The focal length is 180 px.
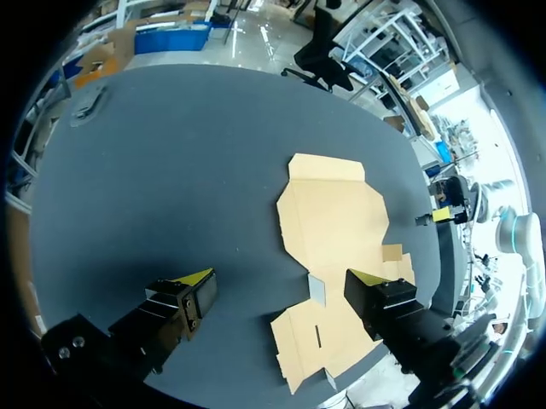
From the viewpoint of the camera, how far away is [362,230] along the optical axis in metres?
0.313

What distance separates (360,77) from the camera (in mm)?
2153

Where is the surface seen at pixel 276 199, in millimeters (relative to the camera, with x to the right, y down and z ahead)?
(-5, -15, 251)

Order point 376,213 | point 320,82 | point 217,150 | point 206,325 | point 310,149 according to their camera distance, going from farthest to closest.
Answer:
point 320,82 → point 376,213 → point 310,149 → point 217,150 → point 206,325

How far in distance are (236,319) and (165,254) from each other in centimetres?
11.4

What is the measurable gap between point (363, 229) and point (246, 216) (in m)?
0.222

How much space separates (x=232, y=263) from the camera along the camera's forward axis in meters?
0.202

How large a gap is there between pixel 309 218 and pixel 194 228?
0.160 meters

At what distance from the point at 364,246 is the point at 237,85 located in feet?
1.282

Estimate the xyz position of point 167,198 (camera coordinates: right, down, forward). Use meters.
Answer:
(-0.136, -0.014, 0.185)

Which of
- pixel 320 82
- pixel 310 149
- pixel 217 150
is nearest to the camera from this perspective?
pixel 217 150

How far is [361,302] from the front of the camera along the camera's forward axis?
8.2 cm

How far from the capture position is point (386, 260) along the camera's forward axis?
321 millimetres

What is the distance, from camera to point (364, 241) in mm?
310

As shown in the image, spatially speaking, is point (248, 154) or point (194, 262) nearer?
point (194, 262)

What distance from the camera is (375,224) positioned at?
0.338 m

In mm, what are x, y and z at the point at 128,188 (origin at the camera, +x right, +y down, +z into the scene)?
(-189, -27, 162)

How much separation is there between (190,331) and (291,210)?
0.205m

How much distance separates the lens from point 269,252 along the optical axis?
0.226 meters

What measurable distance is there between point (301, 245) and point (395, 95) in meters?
1.584

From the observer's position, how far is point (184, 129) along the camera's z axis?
213mm

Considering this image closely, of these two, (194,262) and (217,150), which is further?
(217,150)

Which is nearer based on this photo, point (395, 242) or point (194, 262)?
point (194, 262)
